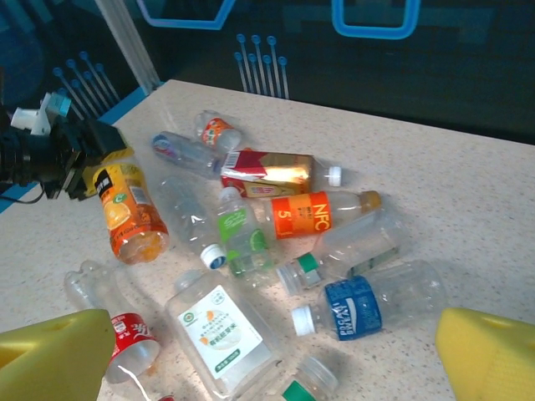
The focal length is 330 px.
After a horizontal flip of the image, would the green-label bottle at column 242, row 234 sit on the right side of the orange-label juice bottle at column 126, row 213? no
Which way, left or right in the image, would the orange-label juice bottle at column 126, row 213 be shoved if the green-label bottle at column 242, row 234 were pushed straight into it? left
